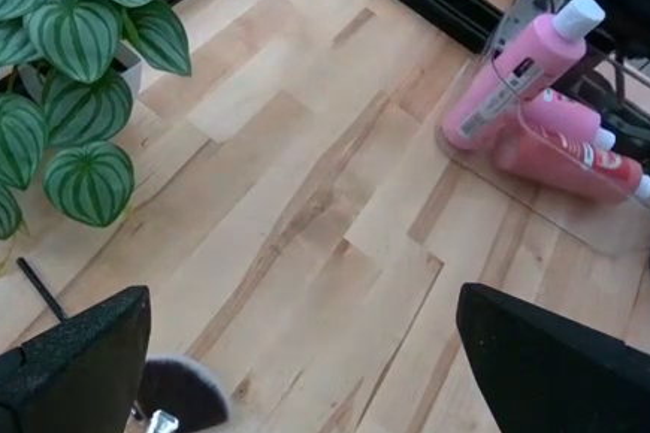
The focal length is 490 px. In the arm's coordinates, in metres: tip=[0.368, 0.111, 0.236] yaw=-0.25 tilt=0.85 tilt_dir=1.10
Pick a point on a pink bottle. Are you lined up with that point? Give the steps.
Pink bottle: at (544, 51)
Going straight down, the gripper lands at: (188, 412)
Error right in the picture ≈ 0.249 m
Error up in the picture ≈ 0.260 m
Picture right, in the arm's axes = (cos(yaw), sin(yaw)) = (cos(-0.25), sin(-0.25)) = (0.969, -0.247)
Picture up, in the arm's axes = (-sin(yaw), cos(yaw)) = (0.247, 0.969)
Move = error right * picture right + error up * picture up = 0.249 * (0.969, -0.247) + 0.260 * (0.247, 0.969) = (0.306, 0.190) m
Goal = tip + move = (0.368, 0.111) + (0.306, 0.190) = (0.674, 0.301) m
Length of the move = sqrt(0.306^2 + 0.190^2) = 0.360 m
Lined up (within 0.02 m)? 0.360 >= 0.02, so no
